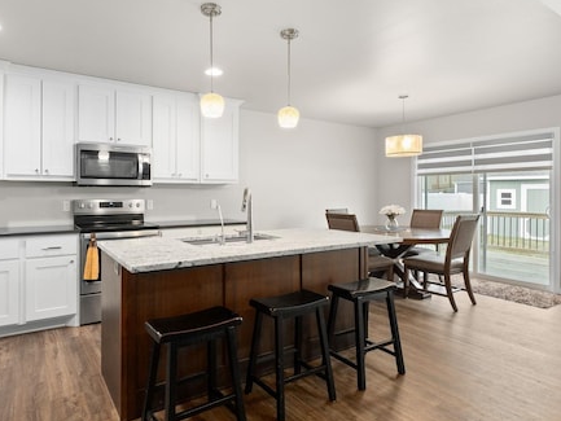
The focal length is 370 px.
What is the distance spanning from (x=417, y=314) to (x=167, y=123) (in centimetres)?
335

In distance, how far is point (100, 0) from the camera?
7.31ft

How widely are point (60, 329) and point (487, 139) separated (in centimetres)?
579

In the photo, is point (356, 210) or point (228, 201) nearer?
point (228, 201)

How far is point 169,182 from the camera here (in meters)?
4.13

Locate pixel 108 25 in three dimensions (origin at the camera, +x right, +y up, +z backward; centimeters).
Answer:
(-126, 135, -254)

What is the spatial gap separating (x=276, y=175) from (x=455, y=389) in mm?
3708

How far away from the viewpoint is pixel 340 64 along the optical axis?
3.58 meters

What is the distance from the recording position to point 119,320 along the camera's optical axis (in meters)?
1.89

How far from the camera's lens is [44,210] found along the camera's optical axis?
3.57 metres

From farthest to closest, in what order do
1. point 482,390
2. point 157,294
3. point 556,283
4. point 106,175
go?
1. point 556,283
2. point 106,175
3. point 482,390
4. point 157,294

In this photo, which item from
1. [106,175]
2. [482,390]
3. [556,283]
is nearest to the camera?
[482,390]

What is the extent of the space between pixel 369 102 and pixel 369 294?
336 centimetres

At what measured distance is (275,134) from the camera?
18.2 ft

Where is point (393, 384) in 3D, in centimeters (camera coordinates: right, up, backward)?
(70, -110, -249)

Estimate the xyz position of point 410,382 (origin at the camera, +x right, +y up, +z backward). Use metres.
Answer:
(0.81, -1.10, -2.53)

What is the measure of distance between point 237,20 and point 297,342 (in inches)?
89.3

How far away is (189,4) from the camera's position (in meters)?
2.35

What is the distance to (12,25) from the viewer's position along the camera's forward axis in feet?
8.00

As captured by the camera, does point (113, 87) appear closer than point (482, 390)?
No

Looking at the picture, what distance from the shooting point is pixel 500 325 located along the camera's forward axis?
12.2 feet

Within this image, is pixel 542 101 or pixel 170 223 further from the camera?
pixel 542 101

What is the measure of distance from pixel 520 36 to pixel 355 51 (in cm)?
120
